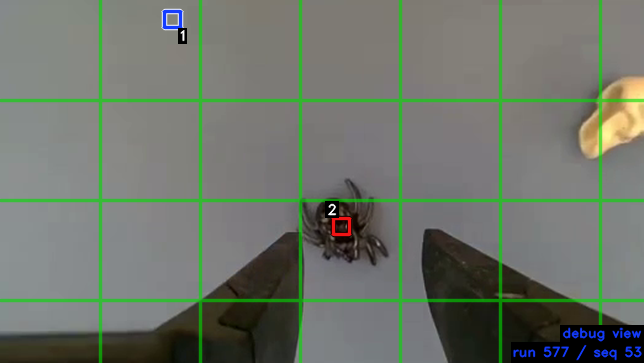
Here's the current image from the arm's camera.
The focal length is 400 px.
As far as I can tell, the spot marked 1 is 13.6 centimeters from the camera.
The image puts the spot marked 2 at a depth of 13.5 centimeters.
